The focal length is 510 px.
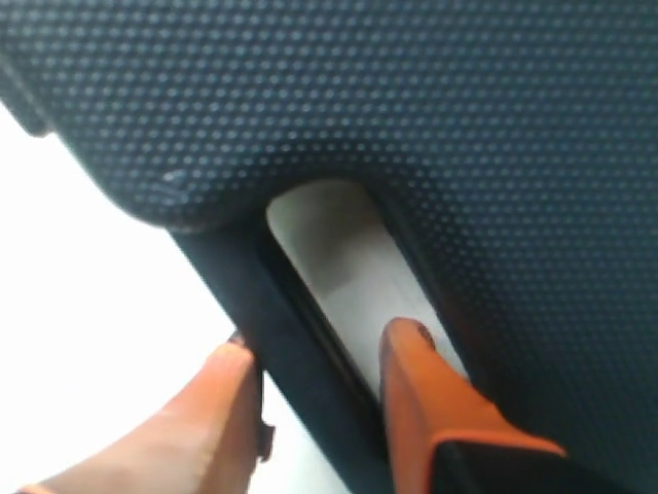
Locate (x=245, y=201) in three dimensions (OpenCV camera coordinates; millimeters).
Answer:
(-13, -4, 83)

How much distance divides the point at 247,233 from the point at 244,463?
40mm

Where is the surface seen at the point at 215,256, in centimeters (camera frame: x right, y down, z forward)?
(-2.1, 0.6, 9.6)

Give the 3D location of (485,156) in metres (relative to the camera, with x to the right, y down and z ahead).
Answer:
(0.027, -0.012, 0.088)

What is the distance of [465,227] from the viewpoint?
0.299 ft

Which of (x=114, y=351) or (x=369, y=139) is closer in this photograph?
(x=369, y=139)

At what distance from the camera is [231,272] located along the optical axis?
9.8 centimetres

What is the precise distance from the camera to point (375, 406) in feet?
0.36

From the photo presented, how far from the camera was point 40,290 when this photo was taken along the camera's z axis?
14.0 centimetres

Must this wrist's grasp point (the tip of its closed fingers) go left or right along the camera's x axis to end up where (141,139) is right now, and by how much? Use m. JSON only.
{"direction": "left", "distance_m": 0.028}

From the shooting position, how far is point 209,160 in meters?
0.08

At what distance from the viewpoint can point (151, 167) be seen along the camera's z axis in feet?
0.26

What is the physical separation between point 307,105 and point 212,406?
49 millimetres

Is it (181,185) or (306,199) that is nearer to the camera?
(181,185)

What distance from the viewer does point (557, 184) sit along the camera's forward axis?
0.298 feet

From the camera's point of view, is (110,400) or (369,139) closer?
(369,139)

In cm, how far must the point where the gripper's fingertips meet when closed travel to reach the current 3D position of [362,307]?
2.7

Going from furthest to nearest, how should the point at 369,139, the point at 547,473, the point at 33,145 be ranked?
the point at 33,145, the point at 369,139, the point at 547,473

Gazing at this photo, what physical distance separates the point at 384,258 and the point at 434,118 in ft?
0.20

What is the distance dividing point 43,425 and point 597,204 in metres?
0.16

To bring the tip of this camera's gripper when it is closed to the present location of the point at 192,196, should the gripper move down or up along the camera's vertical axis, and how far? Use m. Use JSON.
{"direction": "up", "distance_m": 0.037}

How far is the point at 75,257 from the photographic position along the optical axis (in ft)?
0.45

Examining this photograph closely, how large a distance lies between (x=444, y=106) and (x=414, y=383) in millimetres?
47

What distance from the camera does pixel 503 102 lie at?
0.09 metres

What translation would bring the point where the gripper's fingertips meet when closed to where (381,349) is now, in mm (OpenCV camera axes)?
(11, -8, -20)

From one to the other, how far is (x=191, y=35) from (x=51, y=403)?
12.8 centimetres

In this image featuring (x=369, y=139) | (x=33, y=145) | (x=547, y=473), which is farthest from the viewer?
(x=33, y=145)
